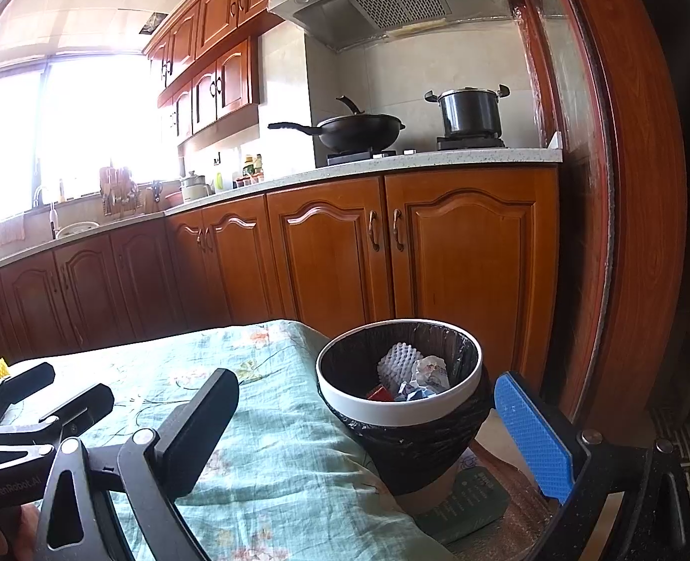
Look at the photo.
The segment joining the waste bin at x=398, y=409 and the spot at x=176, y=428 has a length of 22 cm.
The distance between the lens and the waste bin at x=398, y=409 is 26 cm.
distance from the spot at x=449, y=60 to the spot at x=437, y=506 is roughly 167 cm
